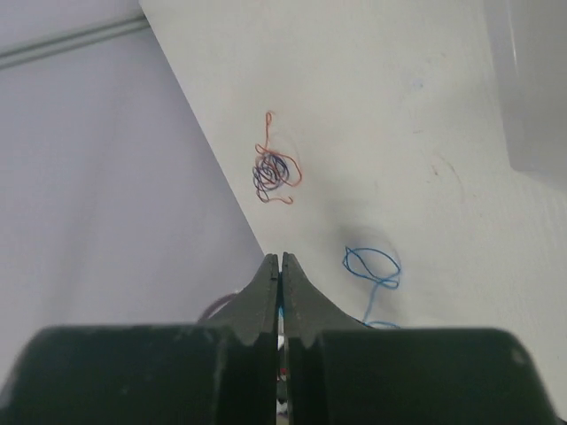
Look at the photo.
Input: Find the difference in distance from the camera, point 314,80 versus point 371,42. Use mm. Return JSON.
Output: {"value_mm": 83}
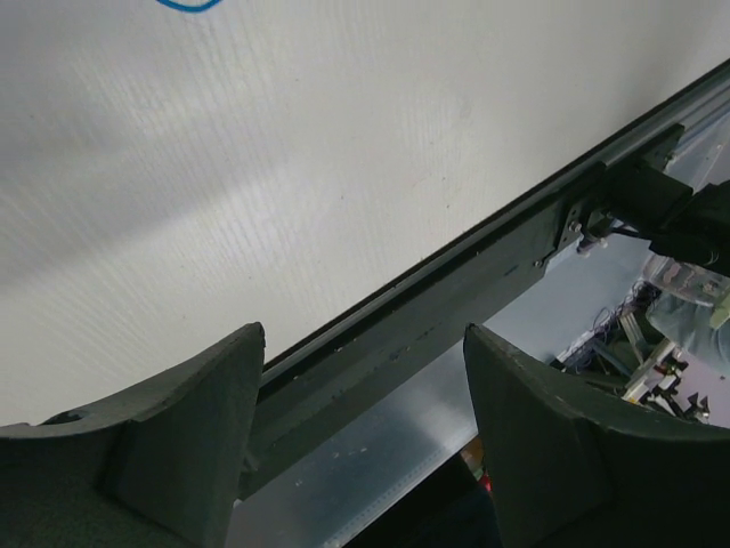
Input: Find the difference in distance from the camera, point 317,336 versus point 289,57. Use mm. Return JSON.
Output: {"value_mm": 143}
